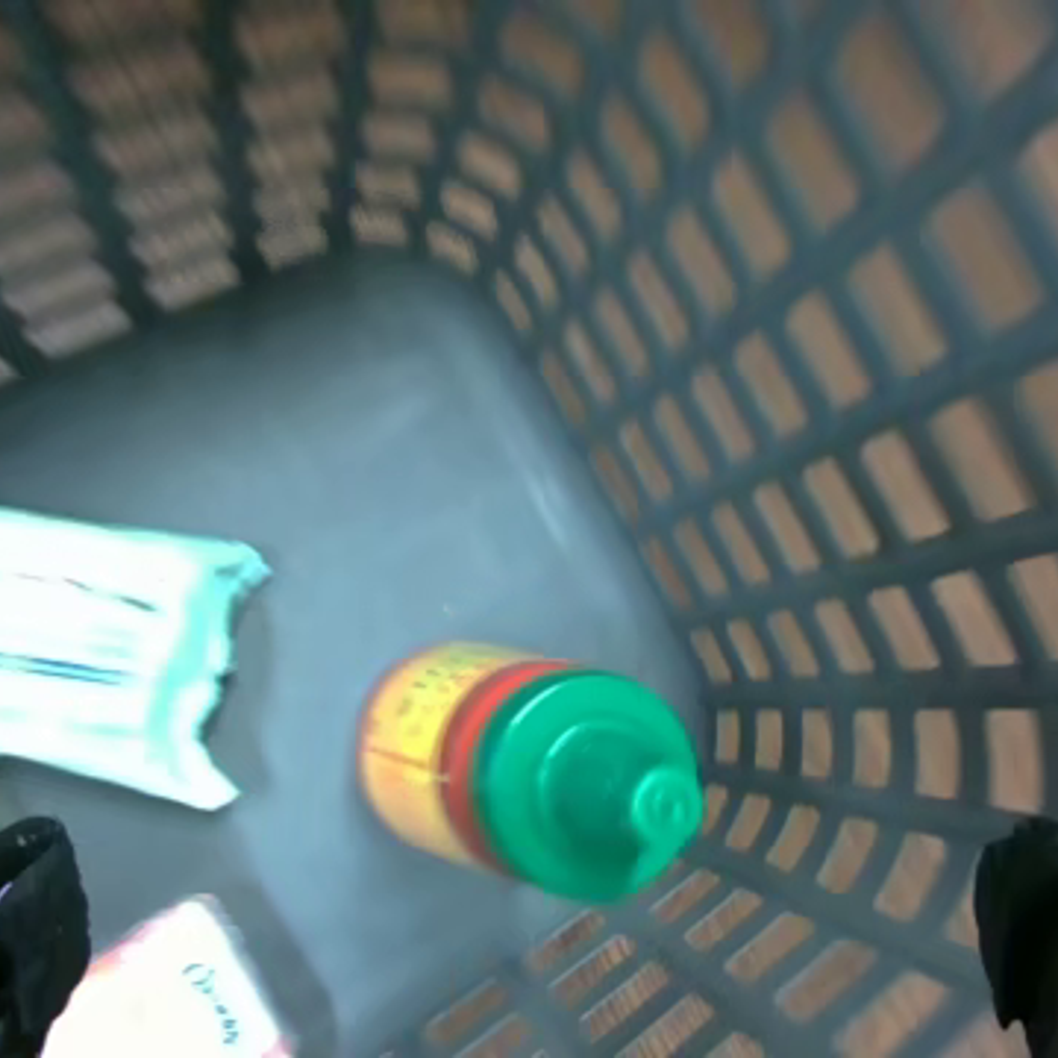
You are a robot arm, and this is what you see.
1. Width of the green plastic lid near <586, 777> please.
(a) 0.039 m (b) 0.022 m (c) 0.067 m (d) 0.117 m
a
2. how far away is the green plastic lid near <586, 777> from the camera in this shot
(a) 0.083 m (b) 0.159 m
b
